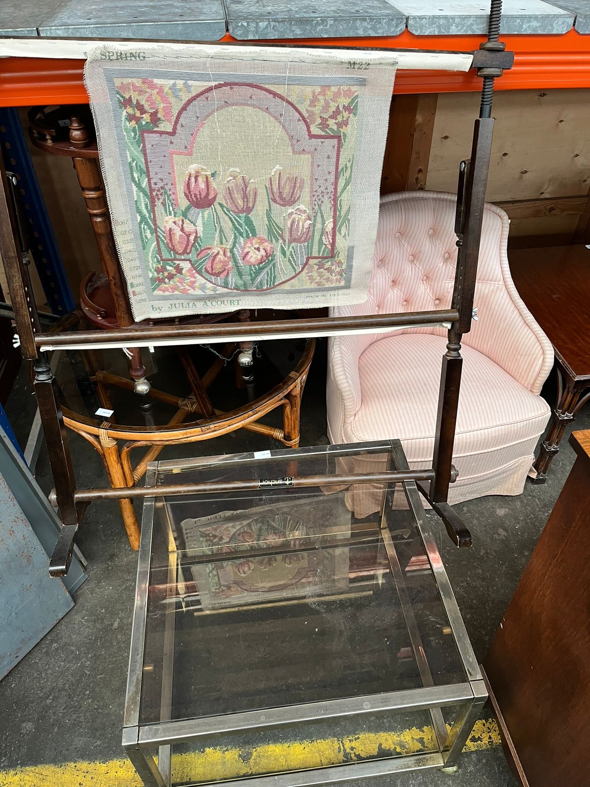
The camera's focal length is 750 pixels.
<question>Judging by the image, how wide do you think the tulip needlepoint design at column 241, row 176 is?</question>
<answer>0.43 metres</answer>
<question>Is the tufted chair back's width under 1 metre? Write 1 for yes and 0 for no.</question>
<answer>1</answer>
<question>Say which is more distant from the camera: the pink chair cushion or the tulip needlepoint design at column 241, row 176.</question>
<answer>the pink chair cushion</answer>
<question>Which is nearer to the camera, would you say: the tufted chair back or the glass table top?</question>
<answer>the glass table top</answer>
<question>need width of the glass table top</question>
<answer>0.53 metres</answer>
